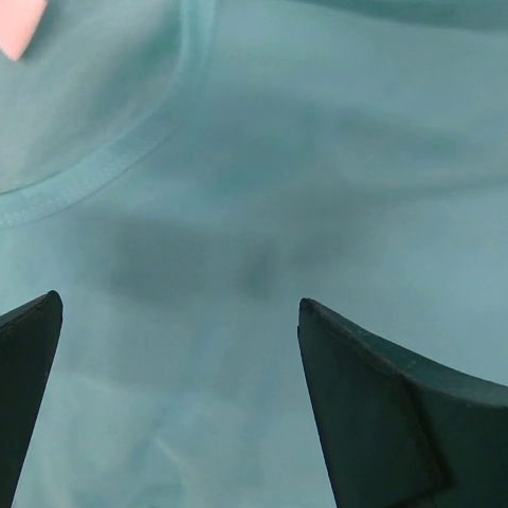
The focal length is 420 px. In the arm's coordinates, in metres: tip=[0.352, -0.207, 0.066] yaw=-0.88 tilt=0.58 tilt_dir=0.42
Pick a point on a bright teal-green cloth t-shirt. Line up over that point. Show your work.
Bright teal-green cloth t-shirt: at (189, 166)
Spot straight below the gripper: (163, 257)
Error right in the picture ≈ 0.012 m
Error up in the picture ≈ 0.043 m
Picture right, in the arm's axes = (cos(yaw), sin(yaw)) = (cos(-0.88), sin(-0.88)) = (0.637, -0.771)
Picture up, in the arm's axes = (-sin(yaw), cos(yaw)) = (0.771, 0.637)
Move = error right * picture right + error up * picture up = 0.012 * (0.637, -0.771) + 0.043 * (0.771, 0.637) = (0.041, 0.018) m
Goal = tip + move = (0.352, -0.207) + (0.041, 0.018) = (0.393, -0.189) m
Distance to move = sqrt(0.041^2 + 0.018^2) = 0.045 m
Lined up to begin with (within 0.02 m)? 0.045 >= 0.02, so no
